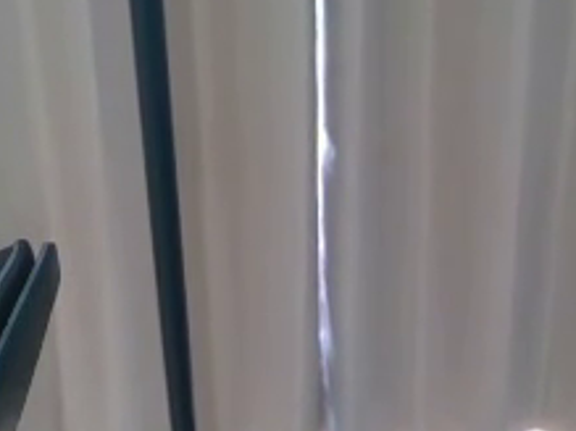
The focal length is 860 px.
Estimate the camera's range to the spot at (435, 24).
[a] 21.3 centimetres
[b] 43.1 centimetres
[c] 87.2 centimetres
[c] 87.2 centimetres
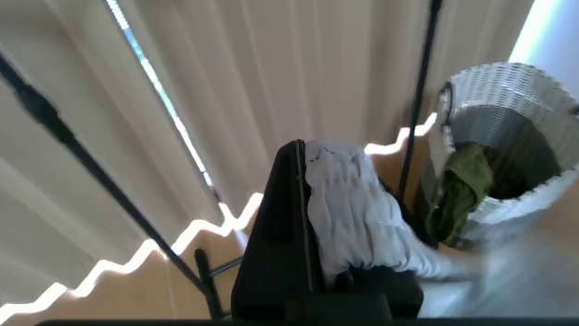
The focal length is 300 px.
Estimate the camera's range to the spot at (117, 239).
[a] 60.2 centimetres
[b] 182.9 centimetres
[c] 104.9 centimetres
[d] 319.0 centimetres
[c] 104.9 centimetres
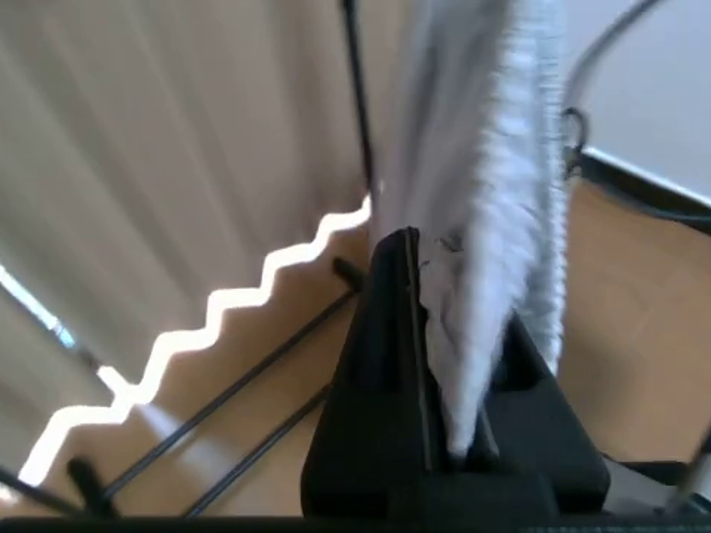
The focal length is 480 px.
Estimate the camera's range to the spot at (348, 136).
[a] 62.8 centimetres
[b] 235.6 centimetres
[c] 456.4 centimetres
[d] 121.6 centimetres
[d] 121.6 centimetres
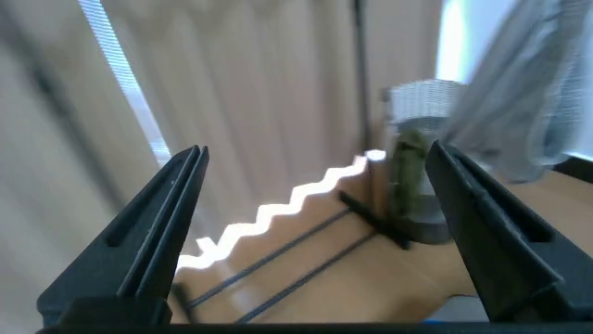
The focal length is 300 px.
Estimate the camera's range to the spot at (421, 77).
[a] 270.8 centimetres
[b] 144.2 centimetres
[b] 144.2 centimetres
